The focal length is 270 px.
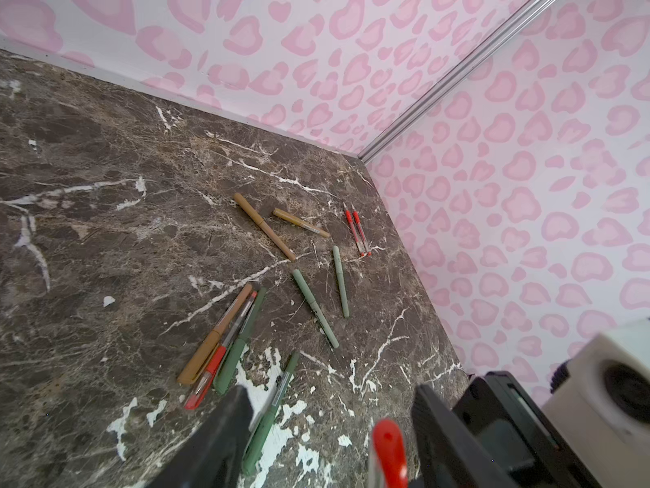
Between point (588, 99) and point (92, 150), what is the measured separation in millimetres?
941

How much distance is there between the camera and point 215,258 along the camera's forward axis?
0.37 m

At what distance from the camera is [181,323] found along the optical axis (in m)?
0.31

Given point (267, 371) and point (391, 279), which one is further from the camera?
point (391, 279)

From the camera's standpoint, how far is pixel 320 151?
2.377ft

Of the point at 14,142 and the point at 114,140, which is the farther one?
the point at 114,140

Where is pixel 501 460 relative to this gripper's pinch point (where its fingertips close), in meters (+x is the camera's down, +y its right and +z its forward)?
(0.043, 0.082, 0.031)

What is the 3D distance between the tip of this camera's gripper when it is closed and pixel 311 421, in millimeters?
324

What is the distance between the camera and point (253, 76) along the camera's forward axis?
0.51 meters

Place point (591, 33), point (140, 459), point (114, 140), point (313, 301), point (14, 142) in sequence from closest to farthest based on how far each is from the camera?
point (140, 459), point (14, 142), point (114, 140), point (313, 301), point (591, 33)

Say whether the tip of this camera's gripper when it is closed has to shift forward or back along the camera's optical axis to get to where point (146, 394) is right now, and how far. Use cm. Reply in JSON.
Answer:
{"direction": "forward", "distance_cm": 16.6}

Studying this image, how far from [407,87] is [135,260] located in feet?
2.43

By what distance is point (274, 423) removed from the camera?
13.10 inches

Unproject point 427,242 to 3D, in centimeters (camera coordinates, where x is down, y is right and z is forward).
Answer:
(-0.6, 32.6, 85.9)

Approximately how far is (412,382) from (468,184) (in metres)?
0.53

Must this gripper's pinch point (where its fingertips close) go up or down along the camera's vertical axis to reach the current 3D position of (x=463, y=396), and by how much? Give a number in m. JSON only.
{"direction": "down", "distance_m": 0.041}

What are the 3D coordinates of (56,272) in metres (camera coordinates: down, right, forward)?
(0.024, -0.246, 0.254)

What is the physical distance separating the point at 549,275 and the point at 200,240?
0.81 metres

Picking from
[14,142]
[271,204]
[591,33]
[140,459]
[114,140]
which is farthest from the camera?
[591,33]

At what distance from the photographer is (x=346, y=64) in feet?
1.92

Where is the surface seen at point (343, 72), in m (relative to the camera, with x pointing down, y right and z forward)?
(-0.351, 0.042, 0.598)

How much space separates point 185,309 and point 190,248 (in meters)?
0.08

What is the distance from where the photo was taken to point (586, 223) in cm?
63.4

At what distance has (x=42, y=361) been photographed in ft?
0.73

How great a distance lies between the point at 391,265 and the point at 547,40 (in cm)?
62.6

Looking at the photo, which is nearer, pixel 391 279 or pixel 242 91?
pixel 242 91

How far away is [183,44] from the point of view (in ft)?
1.37
